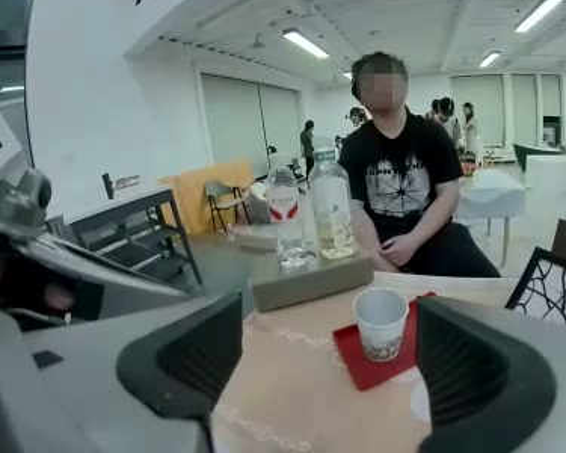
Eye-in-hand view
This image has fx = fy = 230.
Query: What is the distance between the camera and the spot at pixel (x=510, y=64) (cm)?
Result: 254.0 centimeters
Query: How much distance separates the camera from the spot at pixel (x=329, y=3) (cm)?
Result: 182.5 centimeters
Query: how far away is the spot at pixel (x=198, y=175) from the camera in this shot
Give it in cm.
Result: 312.0 centimeters
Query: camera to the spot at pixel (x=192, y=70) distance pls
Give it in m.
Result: 2.848 meters
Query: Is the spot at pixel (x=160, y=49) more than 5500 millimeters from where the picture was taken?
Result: no
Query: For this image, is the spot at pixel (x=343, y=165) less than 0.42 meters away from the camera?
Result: no
